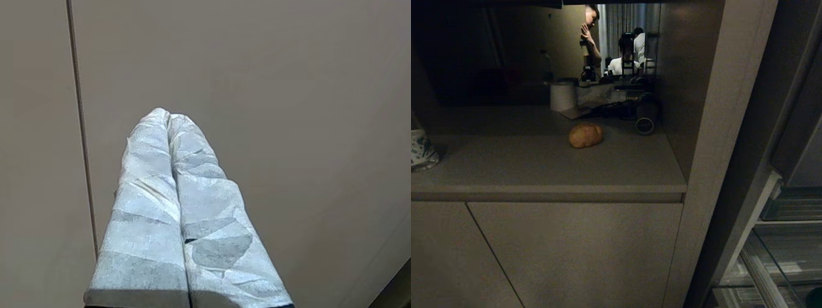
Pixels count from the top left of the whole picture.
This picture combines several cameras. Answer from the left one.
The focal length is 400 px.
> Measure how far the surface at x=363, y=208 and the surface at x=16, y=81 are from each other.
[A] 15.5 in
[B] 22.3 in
B
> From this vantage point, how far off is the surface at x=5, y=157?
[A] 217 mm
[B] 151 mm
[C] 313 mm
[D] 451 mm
D
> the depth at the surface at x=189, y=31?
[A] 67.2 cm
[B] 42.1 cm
B
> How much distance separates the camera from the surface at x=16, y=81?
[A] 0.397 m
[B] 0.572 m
A
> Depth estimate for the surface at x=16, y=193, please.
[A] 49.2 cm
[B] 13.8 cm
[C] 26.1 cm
A
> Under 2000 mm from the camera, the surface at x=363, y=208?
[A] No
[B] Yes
B
